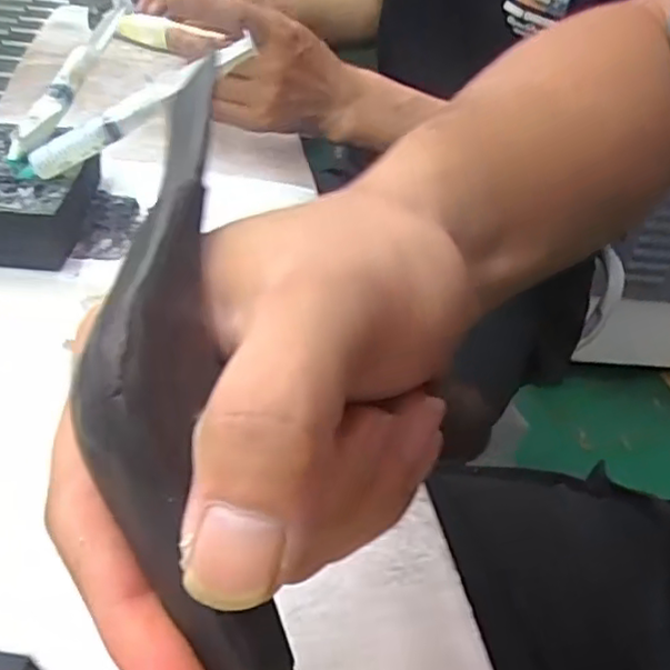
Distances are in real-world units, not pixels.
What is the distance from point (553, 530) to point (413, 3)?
72.0 cm

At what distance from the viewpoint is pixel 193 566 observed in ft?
0.39

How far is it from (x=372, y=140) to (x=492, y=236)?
42.0 centimetres

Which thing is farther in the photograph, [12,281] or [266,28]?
[266,28]

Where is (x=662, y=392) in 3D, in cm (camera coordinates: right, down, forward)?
(74.7, 13.7, 170.0)

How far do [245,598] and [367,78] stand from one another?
55.5 cm

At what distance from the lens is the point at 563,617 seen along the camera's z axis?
1.498 ft

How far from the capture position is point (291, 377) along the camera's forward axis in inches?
4.89

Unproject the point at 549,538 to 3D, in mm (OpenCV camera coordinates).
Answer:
(147, 142, 500)

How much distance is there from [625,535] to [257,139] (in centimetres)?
39.5

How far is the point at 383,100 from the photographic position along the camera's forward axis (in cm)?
61.3

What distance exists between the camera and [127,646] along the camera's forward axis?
0.417 feet

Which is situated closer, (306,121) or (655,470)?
(306,121)

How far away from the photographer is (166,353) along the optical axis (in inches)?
5.23

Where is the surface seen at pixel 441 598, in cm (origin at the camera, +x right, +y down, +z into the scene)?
(3.9, 9.7, 26.0)

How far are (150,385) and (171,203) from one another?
0.04 meters

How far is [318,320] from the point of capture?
0.437 feet

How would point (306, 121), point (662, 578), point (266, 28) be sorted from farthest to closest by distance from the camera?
point (306, 121), point (266, 28), point (662, 578)

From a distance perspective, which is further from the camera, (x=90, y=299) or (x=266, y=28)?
(x=266, y=28)

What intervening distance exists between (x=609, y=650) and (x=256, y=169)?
40.8cm

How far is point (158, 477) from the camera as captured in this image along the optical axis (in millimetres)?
124

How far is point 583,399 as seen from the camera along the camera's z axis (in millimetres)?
1646

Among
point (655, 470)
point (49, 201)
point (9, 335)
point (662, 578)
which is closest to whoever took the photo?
point (9, 335)
